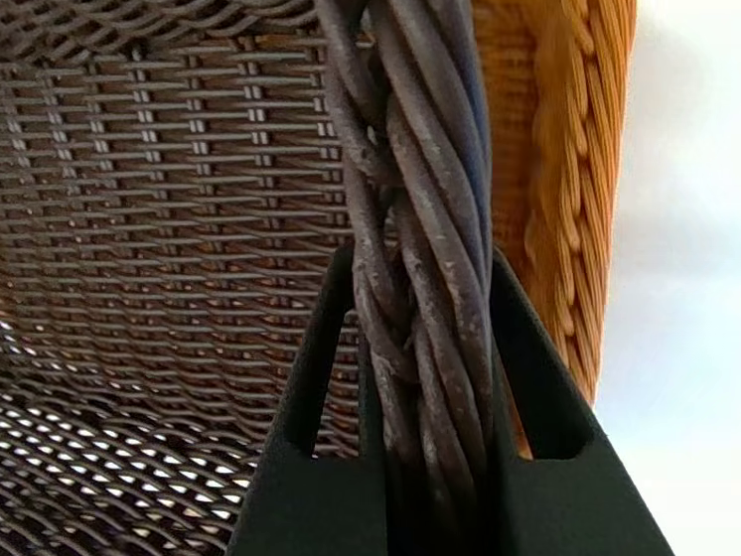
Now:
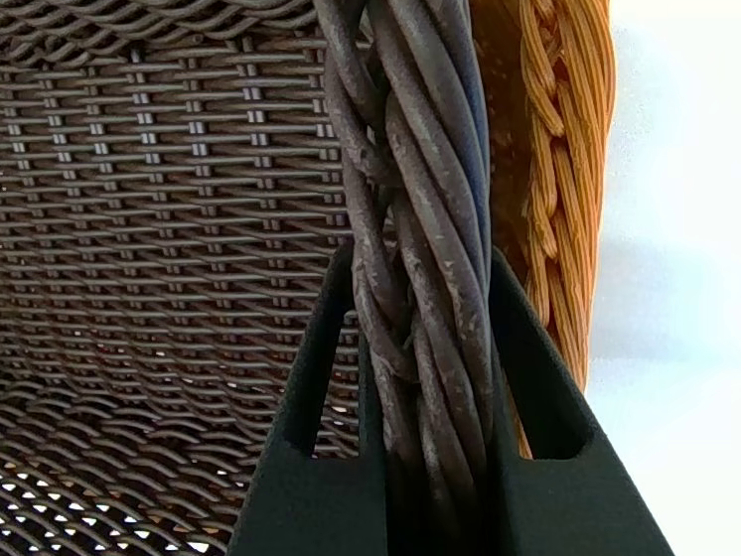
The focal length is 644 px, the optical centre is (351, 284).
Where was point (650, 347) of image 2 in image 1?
[671, 275]
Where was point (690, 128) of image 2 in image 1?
[709, 74]
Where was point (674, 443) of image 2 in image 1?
[692, 362]
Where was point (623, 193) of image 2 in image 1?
[648, 135]
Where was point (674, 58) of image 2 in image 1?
[696, 11]
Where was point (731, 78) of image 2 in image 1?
out of view
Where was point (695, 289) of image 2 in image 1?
[712, 220]
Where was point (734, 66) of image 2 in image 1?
out of view
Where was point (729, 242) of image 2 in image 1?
out of view
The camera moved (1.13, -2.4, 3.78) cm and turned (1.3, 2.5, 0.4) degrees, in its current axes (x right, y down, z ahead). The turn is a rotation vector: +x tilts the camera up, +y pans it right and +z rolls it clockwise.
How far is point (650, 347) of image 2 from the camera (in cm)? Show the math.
In image 1: (671, 275)
Lens distortion: small
With the camera's turn undone = (671, 275) rotated by (-1.3, -2.5, -0.4) degrees = (637, 288)
Disparity in y = 288 - 347 = -59 px
Pixels from centre = 288 - 284 = 4 px
Depth = (focal length * move down - pixels from centre * move ahead) / disparity = (644 * (-2.4) - 4 * 3.78) / (-59) = (-1545.6 - 15.12) / (-59) = -1560.72 / (-59) = 26.5 cm
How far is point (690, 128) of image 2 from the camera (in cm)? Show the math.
In image 1: (709, 74)
Lens distortion: small
With the camera's turn undone = (709, 74) rotated by (-1.3, -2.5, -0.4) degrees = (669, 92)
Disparity in y = 92 - 128 = -36 px
Pixels from centre = 92 - 284 = -192 px
Depth = (focal length * move down - pixels from centre * move ahead) / disparity = (644 * (-2.4) - (-192) * 3.78) / (-36) = (-1545.6 - (-725.76)) / (-36) = -819.84 / (-36) = 22.8 cm
